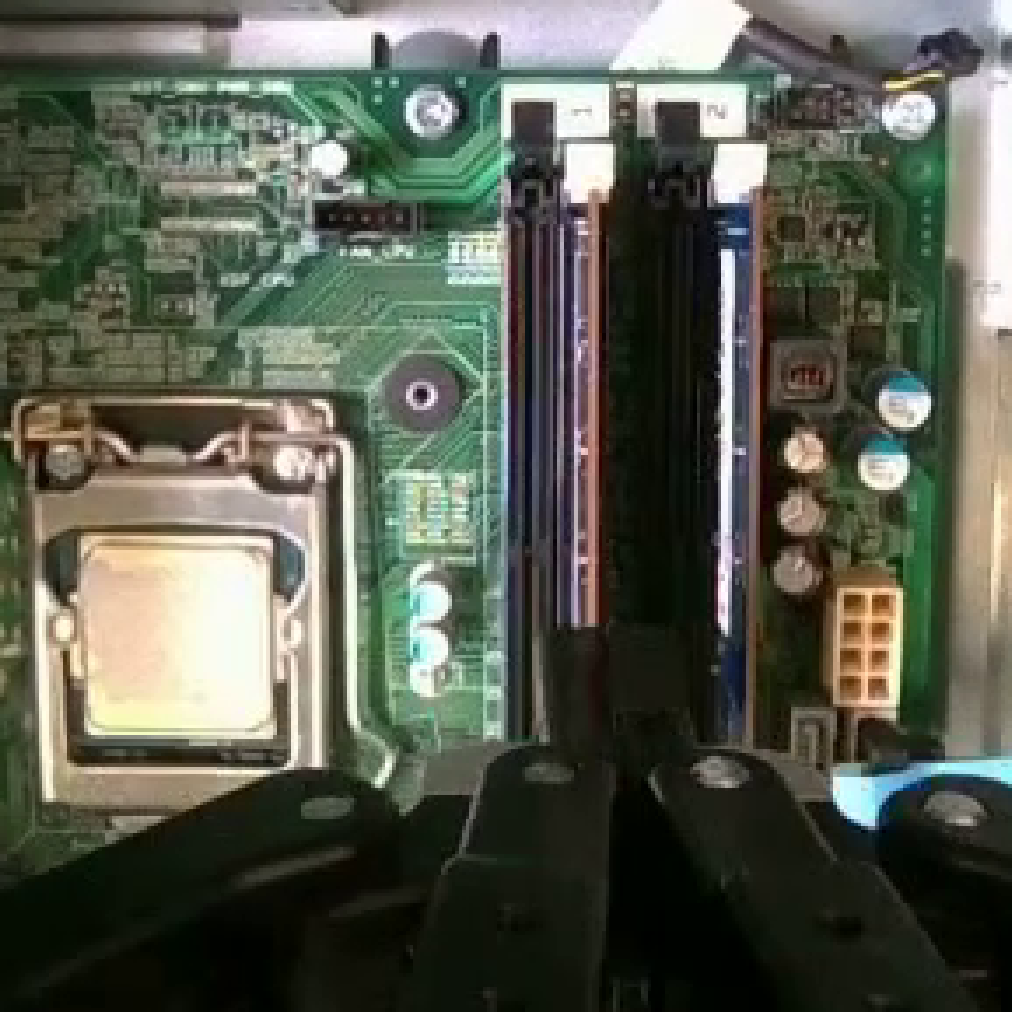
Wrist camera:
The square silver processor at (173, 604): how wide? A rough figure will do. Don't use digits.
Three centimetres
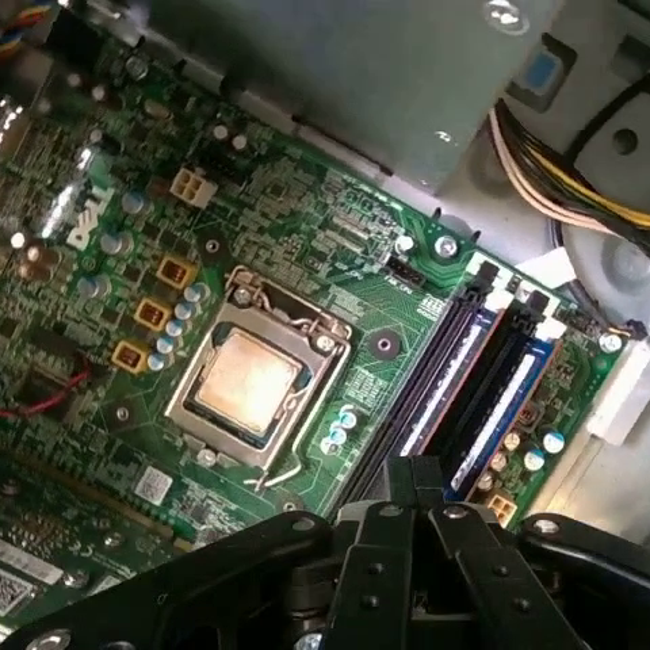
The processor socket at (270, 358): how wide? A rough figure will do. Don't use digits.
Five centimetres
